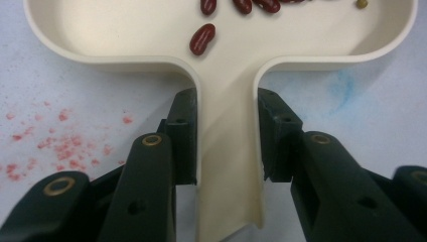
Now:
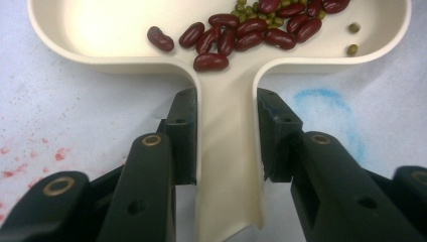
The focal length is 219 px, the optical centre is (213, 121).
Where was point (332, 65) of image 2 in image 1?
moved
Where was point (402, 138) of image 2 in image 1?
[389, 69]
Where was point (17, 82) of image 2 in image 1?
[11, 50]
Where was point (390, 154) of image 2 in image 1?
[378, 85]
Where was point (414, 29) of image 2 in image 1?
out of view
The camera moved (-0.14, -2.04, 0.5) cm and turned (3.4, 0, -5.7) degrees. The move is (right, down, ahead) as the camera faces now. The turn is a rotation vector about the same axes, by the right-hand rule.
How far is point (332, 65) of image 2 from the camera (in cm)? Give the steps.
Match in image 1: it moved, so can't triangulate
Estimated depth ≈ 9.0 cm
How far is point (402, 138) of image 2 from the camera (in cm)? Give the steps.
Match in image 1: (389, 69)
Lens distortion: small
Corrected for the turn = (389, 69) rotated by (-3.4, 0, 5.7) degrees = (391, 100)
Shift in y = 100 - 138 = -38 px
Pixels from centre = 100 - 121 = -21 px
Depth = (focal length * move down - pixels from centre * move ahead) / shift = (219 * (-2.04) - (-21) * 0.5) / (-38) = (-446.76 - (-10.5)) / (-38) = -436.26 / (-38) = 11.5 cm
